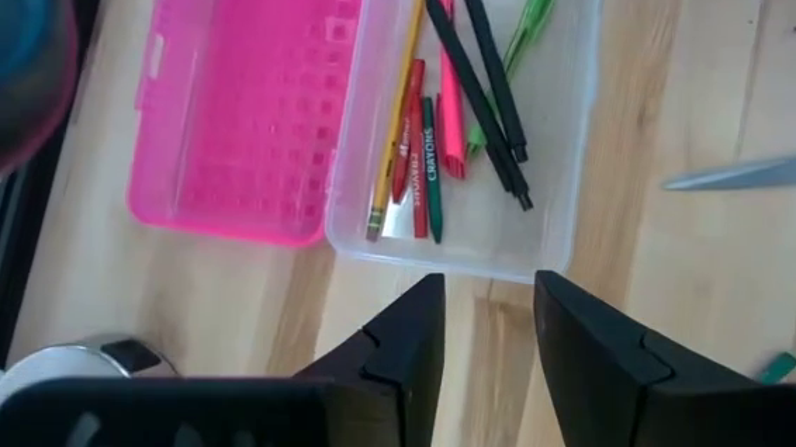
[request] Is the yellow pencil located at (x=386, y=169) within a radius of 7.3 cm around the gripper fingertips?
(A) Yes (B) No
[reply] (B)
[request] Would the tool's pointing direction hit within 1 cm of the green pencil located at (x=433, y=182)?
(A) No (B) Yes
[reply] (A)
[request] The pink pen located at (x=452, y=99): lateral and vertical shift needed to align the TCP?
(A) 1 cm left, then 3 cm down (B) 1 cm left, then 3 cm up
[reply] (B)
